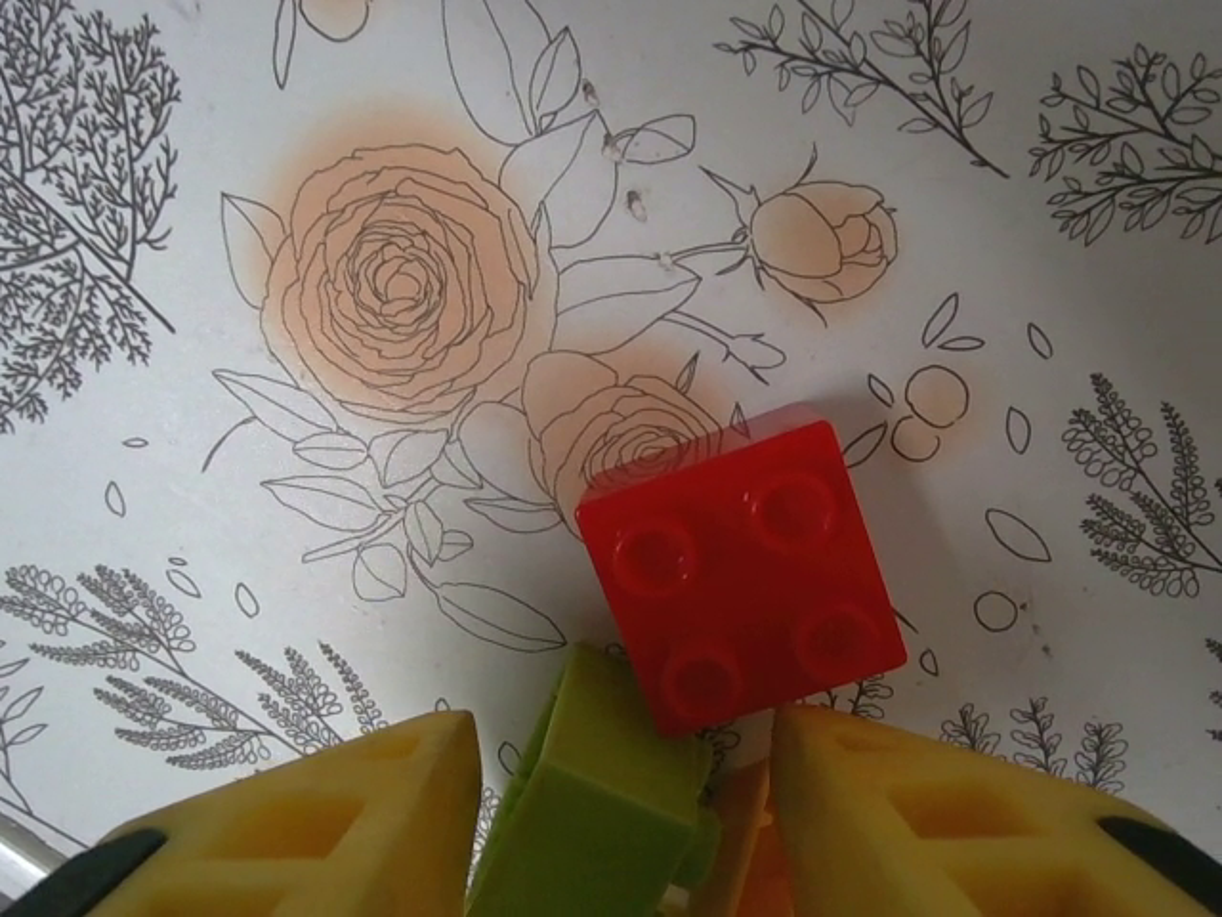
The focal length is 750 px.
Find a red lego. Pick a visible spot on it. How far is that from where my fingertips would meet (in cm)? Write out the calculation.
Where the fingertips would meet: pixel (626, 742), depth ≈ 9.3 cm
Red lego: pixel (736, 564), depth ≈ 8.6 cm
Ahead = object depth − fingertip depth = 8.6 − 9.3 = -0.7 cm
Right of the fingertips ≈ 1.3 cm
Down from the fingertips ≈ -2.3 cm
Total distance = √(ahead² + right² + down²) = √((-0.7)² + 1.3² + (-2.3)²) = 2.7 cm
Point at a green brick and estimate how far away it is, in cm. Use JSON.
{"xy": [600, 826], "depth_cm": 8.2}
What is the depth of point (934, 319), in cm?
9.9
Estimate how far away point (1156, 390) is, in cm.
9.9
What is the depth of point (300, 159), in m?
0.101
